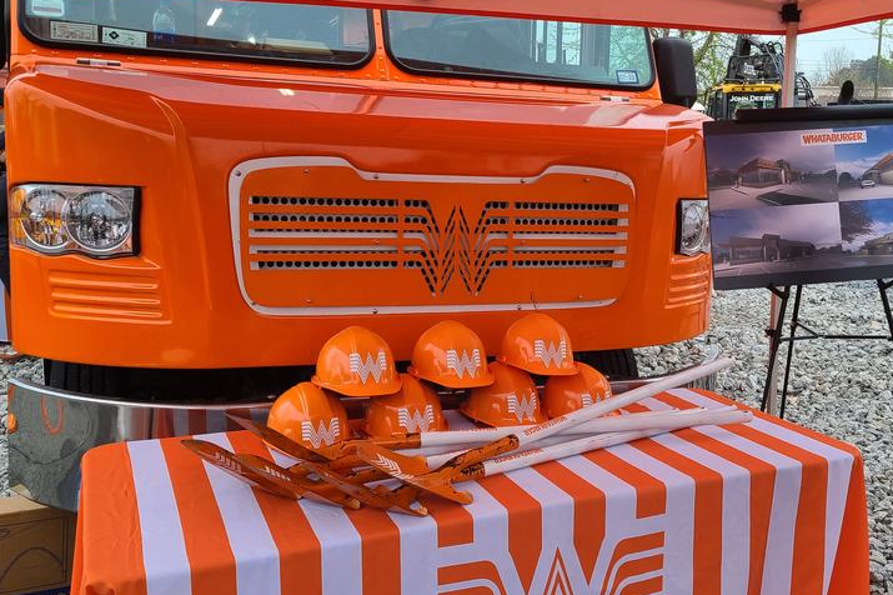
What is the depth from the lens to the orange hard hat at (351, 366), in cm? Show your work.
Edge pixels: (312, 378), (399, 378)
Actual size across the view ≈ 22.4 cm
Apparent size = 399 - 312 = 87 px
Focal length ≈ 830 px
Depth = focal length * actual size / apparent size = 830 * 22.4 / 87 = 213.7 cm
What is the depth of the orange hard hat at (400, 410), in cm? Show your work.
Edge pixels: (364, 420), (446, 421)
Actual size across the view ≈ 21.6 cm
Apparent size = sqrt((446 - 364)^2 + (421 - 420)^2) = 82 px
Depth = focal length * actual size / apparent size = 830 * 21.6 / 82 = 218.6 cm
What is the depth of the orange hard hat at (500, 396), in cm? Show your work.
Edge pixels: (461, 409), (542, 409)
Actual size across the view ≈ 22.3 cm
Apparent size = 542 - 461 = 81 px
Depth = focal length * actual size / apparent size = 830 * 22.3 / 81 = 228.5 cm
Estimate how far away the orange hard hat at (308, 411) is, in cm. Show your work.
Edge pixels: (277, 398), (349, 438)
Actual size across the view ≈ 20.3 cm
Apparent size = sqrt((349 - 277)^2 + (438 - 398)^2) = 82 px
Depth = focal length * actual size / apparent size = 830 * 20.3 / 82 = 205.5 cm
